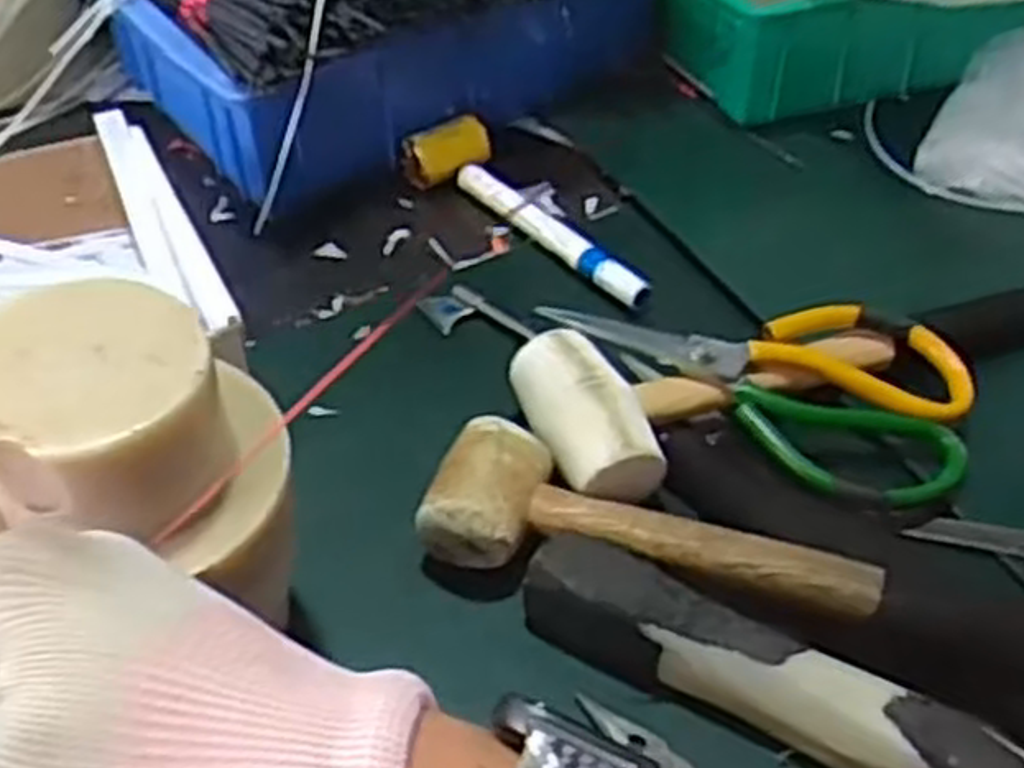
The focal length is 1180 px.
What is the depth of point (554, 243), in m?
0.623
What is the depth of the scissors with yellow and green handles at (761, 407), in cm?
53.5
